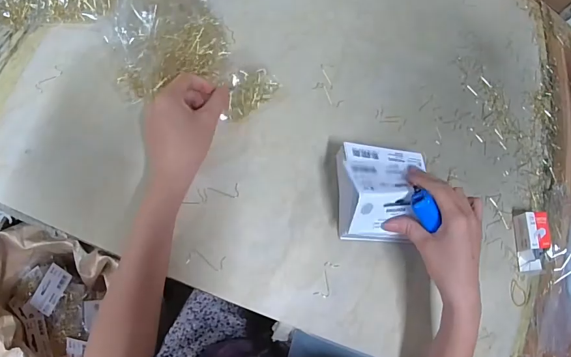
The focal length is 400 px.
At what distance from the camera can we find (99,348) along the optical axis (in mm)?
293

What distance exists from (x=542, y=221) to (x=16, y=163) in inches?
27.06

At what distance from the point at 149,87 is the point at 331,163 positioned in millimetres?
221

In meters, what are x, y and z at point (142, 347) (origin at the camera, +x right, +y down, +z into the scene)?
(-0.126, 0.151, 0.317)

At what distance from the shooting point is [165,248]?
34.6 cm

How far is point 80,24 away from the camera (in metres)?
0.45

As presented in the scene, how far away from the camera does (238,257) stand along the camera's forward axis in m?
0.41

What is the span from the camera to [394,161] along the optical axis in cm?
43.9

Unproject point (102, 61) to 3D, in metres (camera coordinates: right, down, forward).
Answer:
(-0.212, -0.149, 0.434)

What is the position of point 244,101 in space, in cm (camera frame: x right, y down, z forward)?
(-4.5, -8.8, 44.9)

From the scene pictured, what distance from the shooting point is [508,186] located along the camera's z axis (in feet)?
1.71

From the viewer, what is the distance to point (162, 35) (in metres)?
0.41

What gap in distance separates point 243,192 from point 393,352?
0.25 meters

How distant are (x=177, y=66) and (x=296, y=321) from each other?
0.30 metres

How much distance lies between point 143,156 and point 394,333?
1.133 feet

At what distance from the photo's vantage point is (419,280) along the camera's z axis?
17.75 inches

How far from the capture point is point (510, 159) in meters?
0.54
